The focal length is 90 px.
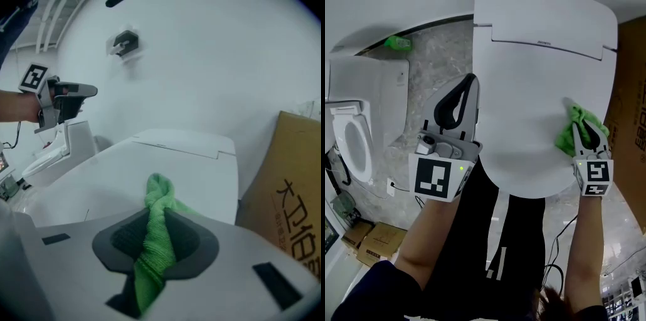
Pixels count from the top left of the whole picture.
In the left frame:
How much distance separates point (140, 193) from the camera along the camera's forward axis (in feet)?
0.51

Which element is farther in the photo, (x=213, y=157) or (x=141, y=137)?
(x=141, y=137)

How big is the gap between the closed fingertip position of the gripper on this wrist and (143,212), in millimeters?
15

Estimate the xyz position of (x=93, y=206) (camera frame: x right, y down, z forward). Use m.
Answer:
(-0.115, 0.080, 0.134)

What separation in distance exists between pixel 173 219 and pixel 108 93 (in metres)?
0.95

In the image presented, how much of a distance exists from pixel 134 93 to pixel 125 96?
9.0cm

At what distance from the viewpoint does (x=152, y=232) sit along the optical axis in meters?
0.09

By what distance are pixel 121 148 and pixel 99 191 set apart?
0.19 metres

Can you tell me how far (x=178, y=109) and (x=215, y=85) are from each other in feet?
0.73

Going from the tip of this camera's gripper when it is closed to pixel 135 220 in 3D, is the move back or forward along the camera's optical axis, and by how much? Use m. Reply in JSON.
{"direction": "back", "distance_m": 0.028}

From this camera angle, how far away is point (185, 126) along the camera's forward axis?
51.3cm

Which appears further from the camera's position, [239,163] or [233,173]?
[239,163]

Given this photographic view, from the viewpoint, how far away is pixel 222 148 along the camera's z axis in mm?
263

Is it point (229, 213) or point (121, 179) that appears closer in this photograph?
point (229, 213)

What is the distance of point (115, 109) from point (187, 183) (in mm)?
826

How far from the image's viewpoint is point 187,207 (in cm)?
11.7

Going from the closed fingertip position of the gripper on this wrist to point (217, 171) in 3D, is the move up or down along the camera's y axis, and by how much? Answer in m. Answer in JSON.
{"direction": "up", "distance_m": 0.031}

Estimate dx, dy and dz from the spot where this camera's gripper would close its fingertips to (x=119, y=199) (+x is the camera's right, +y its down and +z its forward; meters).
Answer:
(-0.060, 0.014, 0.042)

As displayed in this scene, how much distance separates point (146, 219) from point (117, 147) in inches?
11.98

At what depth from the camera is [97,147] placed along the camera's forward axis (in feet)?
3.71

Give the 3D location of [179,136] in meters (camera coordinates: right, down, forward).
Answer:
(0.074, -0.097, 0.370)

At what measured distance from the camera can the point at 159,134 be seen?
0.41 meters

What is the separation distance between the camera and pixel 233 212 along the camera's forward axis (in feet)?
0.35

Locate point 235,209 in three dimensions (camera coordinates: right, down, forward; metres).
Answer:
(0.110, 0.073, 0.111)

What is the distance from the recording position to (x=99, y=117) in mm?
837

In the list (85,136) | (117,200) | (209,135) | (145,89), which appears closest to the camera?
(117,200)

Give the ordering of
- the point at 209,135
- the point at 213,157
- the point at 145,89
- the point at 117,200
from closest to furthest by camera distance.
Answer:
the point at 117,200
the point at 213,157
the point at 209,135
the point at 145,89
